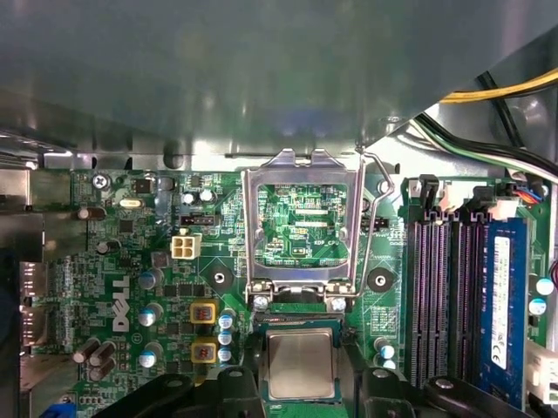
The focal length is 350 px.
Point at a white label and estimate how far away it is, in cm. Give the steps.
Location: (500, 292)
Opposite edges: (498, 366), (502, 237)
Size in the image = sqrt((502 - 498)^2 + (366 - 237)^2) = 129 px
True size ≈ 5.3 cm
Depth = focal length * true size / size in the image = 350 * 5.3 / 129 = 14.4 cm
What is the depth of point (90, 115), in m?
0.096
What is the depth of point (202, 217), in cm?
15.9
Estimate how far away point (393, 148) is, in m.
0.168
